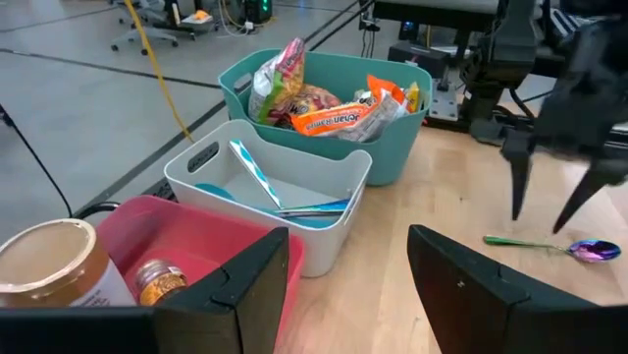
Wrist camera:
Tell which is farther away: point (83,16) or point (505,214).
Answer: point (83,16)
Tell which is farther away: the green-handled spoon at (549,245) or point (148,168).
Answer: point (148,168)
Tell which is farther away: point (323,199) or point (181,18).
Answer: point (181,18)
